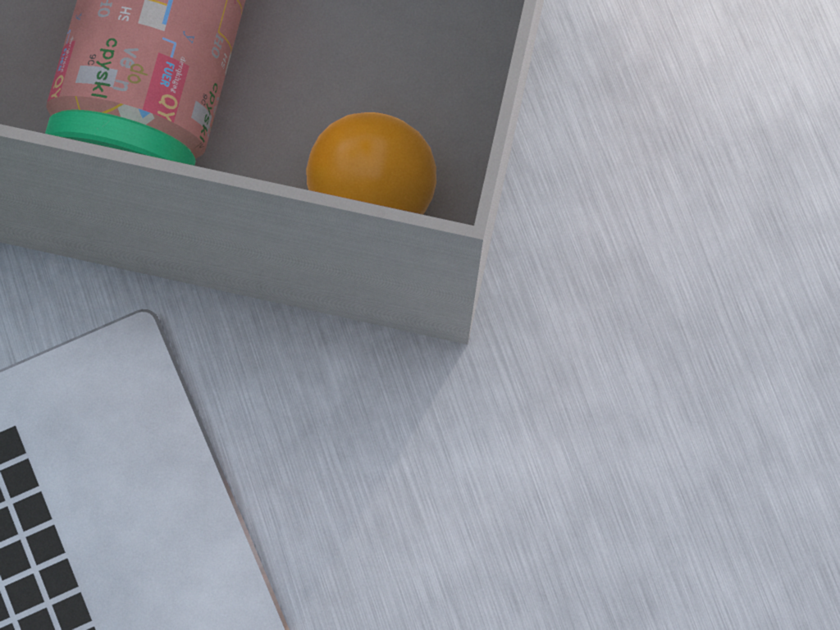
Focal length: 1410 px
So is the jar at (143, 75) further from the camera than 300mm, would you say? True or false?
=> True.
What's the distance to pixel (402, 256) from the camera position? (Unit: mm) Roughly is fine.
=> 608
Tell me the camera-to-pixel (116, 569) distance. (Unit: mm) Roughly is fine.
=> 732
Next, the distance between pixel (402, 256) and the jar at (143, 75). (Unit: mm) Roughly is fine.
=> 192
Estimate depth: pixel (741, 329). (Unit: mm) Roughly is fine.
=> 769
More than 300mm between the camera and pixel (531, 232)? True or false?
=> True.
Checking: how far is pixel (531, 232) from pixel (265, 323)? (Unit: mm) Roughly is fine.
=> 155
